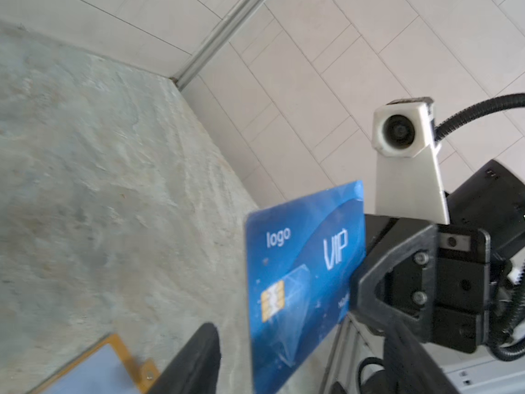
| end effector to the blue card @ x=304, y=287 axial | 19 millimeters |
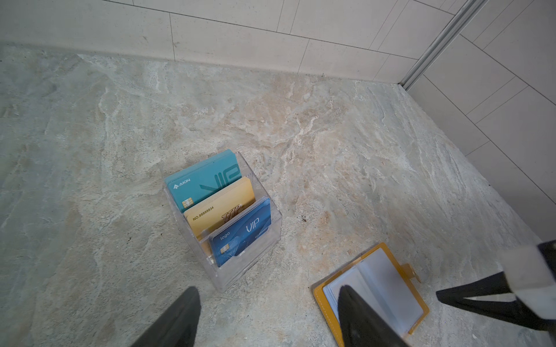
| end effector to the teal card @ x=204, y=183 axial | 144 millimeters |
